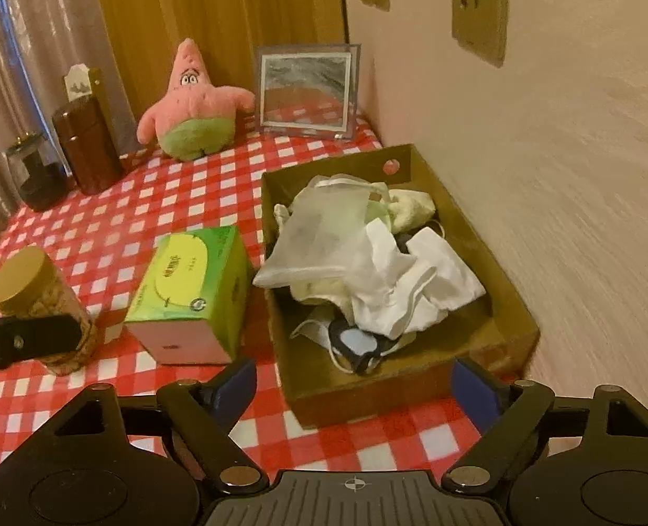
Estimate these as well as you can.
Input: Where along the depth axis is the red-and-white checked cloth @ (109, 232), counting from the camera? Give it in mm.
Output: 600 millimetres
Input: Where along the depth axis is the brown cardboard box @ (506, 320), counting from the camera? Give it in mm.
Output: 333 millimetres
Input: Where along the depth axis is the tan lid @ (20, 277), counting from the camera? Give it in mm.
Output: 337 millimetres
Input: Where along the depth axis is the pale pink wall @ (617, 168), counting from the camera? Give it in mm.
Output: 163 millimetres
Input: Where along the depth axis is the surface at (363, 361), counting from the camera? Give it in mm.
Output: 349 millimetres
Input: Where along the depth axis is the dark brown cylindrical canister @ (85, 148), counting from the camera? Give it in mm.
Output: 654 millimetres
